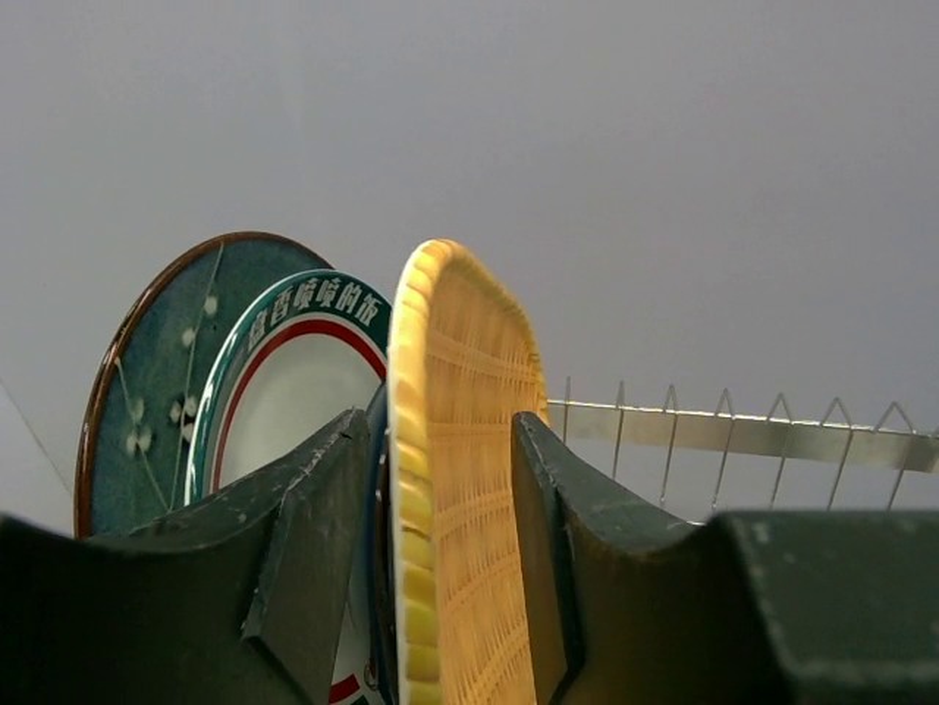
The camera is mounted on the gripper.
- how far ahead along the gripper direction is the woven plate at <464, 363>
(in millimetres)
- About 46 mm
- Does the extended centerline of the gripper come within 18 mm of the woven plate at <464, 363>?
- No
